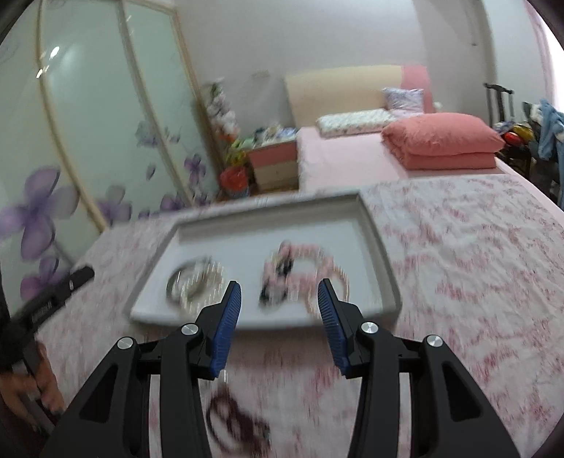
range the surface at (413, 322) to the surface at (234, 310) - 18 cm
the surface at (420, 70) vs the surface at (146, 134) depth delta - 26 cm
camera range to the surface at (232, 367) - 19 cm
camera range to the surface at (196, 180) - 184 cm
